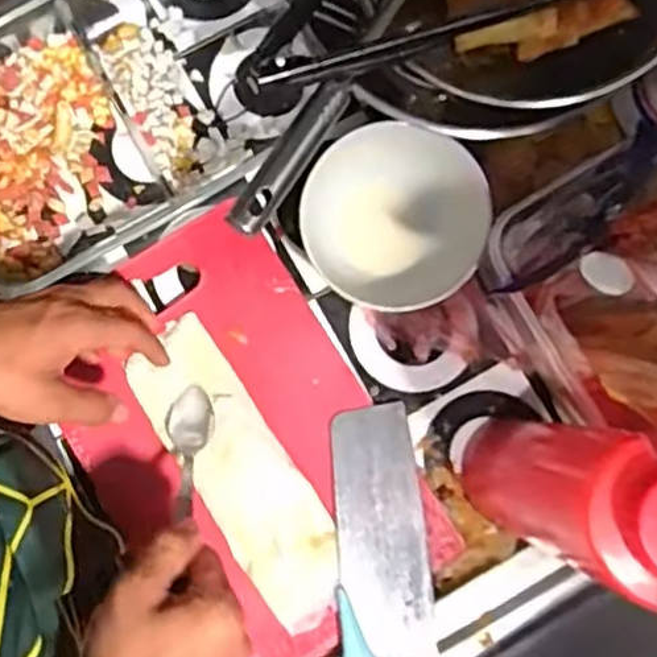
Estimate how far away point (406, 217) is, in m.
0.492
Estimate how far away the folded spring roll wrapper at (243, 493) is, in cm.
52.0
